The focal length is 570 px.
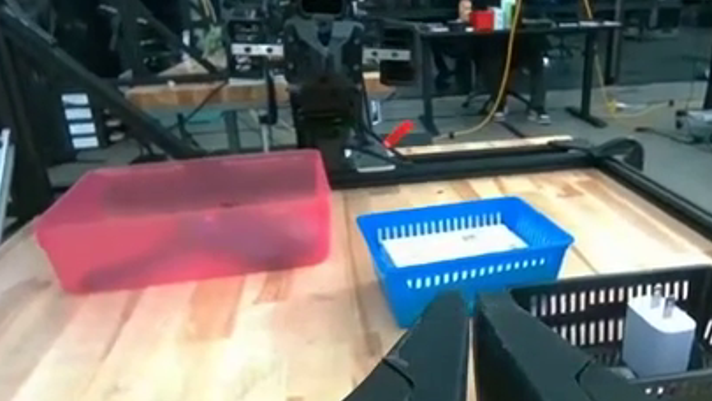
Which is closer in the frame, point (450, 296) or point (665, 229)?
point (450, 296)

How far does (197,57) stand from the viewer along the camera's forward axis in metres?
1.904

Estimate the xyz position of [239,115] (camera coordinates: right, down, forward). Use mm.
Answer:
(-361, -270, 1888)

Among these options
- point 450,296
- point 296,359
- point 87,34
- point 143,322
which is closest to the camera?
point 450,296

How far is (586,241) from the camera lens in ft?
1.793

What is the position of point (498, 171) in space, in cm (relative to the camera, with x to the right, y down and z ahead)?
(19.3, -3.9, 75.7)

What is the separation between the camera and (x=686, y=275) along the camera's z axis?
368 millimetres

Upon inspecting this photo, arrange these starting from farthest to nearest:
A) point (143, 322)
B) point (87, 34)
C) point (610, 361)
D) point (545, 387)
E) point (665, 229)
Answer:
1. point (87, 34)
2. point (665, 229)
3. point (143, 322)
4. point (610, 361)
5. point (545, 387)

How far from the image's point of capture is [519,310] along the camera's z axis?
0.298 ft

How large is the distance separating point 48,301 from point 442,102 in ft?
11.997

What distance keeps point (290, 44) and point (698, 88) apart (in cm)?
481.6

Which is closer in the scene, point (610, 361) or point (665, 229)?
point (610, 361)

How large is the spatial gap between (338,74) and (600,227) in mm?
309

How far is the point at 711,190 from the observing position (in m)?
2.773

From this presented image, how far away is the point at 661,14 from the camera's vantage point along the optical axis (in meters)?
4.190

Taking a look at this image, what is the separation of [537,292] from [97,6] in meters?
2.516

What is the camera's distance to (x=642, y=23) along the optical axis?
422.0cm

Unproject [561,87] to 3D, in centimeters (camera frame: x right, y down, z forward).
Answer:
(163.5, -90.2, 441.6)

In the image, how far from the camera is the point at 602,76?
14.517 feet

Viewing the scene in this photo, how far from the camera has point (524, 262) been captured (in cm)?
42.3

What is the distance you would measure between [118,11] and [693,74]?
4.190m

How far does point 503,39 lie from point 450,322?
3816 mm
